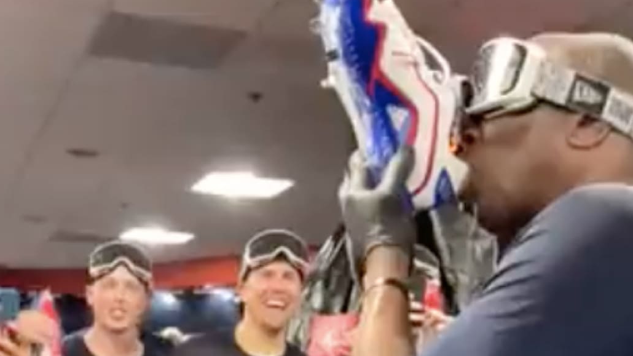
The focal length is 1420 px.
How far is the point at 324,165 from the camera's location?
7895 millimetres

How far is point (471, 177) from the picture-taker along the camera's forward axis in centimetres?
135

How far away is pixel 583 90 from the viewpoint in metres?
1.29

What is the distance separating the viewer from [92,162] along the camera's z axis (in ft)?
25.9

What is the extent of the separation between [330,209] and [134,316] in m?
5.70

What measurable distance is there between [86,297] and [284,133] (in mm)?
3019

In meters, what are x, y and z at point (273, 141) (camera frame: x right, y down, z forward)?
(-0.22, -0.19, 7.31)

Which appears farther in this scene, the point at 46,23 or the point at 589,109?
the point at 46,23

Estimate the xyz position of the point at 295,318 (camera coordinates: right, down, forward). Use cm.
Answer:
(-5, 31, 309)

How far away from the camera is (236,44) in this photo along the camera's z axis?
563 cm

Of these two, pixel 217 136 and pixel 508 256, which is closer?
pixel 508 256

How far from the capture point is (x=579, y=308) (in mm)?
1122

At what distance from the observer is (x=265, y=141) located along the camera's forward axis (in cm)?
732

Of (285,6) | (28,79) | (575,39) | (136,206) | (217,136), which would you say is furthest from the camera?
(136,206)

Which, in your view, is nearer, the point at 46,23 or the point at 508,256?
the point at 508,256

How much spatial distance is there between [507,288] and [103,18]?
430 centimetres

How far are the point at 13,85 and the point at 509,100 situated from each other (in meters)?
5.11

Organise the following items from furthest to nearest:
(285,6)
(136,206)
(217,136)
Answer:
(136,206), (217,136), (285,6)

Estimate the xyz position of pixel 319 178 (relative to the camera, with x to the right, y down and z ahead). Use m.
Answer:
(0.02, 0.00, 8.30)

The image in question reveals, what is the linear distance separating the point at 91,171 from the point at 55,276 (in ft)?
16.2

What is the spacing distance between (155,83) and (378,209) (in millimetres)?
4702

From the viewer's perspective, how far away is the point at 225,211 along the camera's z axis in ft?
30.8

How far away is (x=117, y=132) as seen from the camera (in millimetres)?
7167
